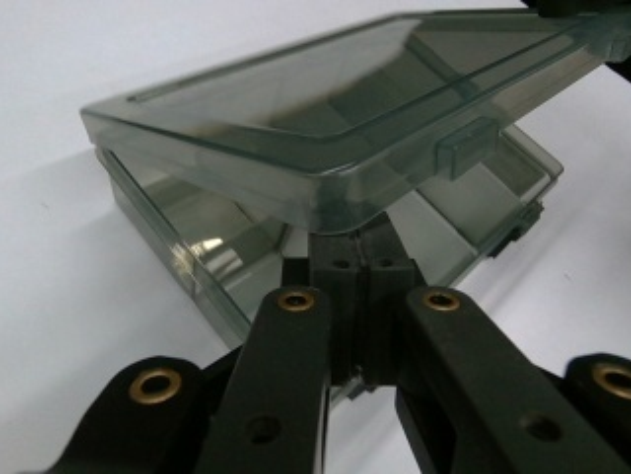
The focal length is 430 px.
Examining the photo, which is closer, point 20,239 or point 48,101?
point 20,239

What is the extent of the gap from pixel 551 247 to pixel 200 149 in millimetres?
236

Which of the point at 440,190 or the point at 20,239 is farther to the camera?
the point at 440,190

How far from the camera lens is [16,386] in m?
0.148

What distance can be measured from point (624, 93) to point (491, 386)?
465 mm

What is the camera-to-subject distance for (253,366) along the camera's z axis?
0.061 meters

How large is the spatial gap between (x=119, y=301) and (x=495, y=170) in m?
0.219

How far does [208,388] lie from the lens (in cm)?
6.7

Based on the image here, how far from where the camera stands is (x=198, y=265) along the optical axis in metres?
0.142

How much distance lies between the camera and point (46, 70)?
22.3cm

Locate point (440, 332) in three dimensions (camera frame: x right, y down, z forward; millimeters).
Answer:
(20, 15, 67)

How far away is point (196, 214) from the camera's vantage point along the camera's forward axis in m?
0.203

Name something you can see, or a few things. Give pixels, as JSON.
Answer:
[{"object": "box lid", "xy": [361, 109]}]

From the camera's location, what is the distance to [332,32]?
1.028ft

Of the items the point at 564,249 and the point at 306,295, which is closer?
the point at 306,295

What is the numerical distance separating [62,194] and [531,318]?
0.239 m

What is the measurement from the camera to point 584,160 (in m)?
0.323

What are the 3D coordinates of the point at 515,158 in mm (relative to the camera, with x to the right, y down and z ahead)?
(117, -45, 249)
